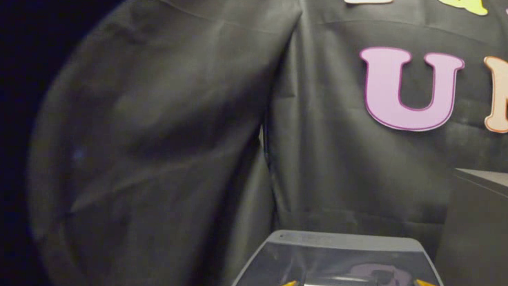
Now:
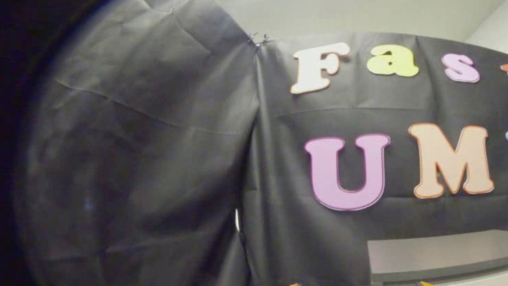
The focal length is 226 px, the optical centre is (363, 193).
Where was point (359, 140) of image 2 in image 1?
[429, 57]
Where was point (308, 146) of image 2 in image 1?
[365, 53]
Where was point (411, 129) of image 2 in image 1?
[487, 60]
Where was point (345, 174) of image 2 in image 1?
[408, 90]
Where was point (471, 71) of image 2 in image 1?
out of view
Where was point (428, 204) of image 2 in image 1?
[491, 140]
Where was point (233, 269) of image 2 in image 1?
[256, 202]
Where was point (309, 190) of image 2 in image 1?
[361, 102]
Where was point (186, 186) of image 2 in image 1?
[206, 87]
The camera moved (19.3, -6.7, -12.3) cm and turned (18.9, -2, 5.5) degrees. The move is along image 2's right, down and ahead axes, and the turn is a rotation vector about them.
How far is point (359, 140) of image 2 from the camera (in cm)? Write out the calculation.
In image 1: (429, 57)
Lens distortion: too large to triangulate
Depth by eye ≈ 77.5 cm
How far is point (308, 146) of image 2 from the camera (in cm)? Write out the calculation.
In image 1: (365, 53)
Lens distortion: too large to triangulate
Depth by eye ≈ 79.3 cm
